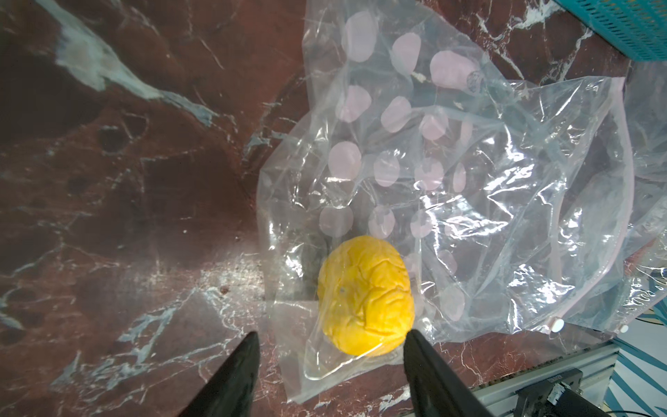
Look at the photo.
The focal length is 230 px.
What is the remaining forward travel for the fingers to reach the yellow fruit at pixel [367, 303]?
34 mm.
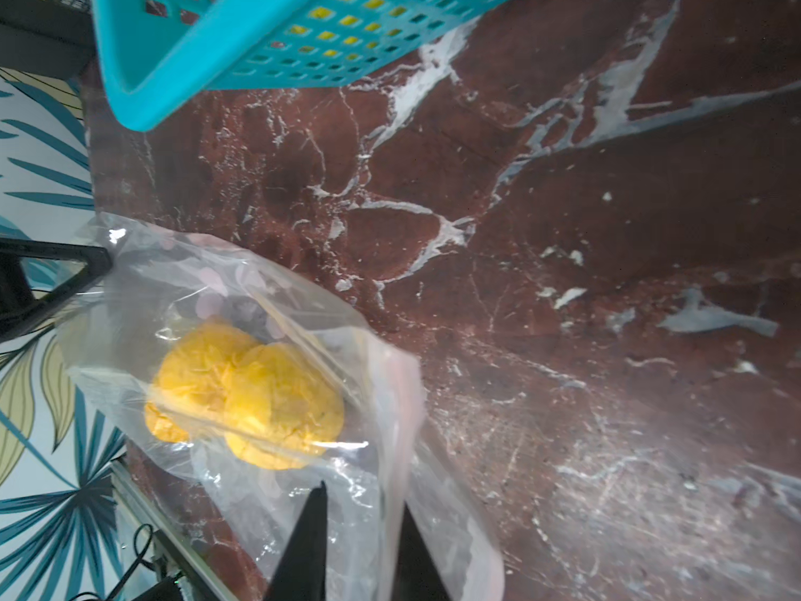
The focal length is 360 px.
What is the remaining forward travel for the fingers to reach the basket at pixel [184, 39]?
58 mm.
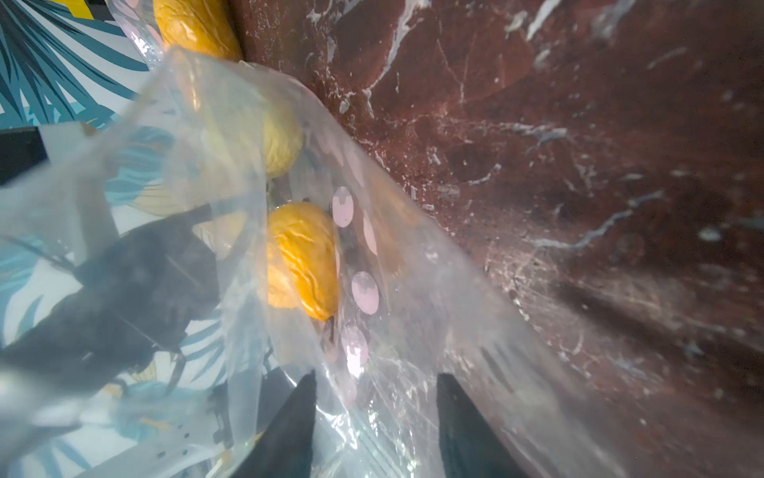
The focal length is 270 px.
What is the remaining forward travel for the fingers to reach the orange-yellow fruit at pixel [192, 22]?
257 mm.
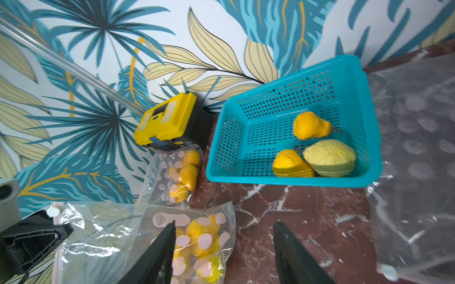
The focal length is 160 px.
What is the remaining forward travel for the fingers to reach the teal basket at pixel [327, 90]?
341 mm.
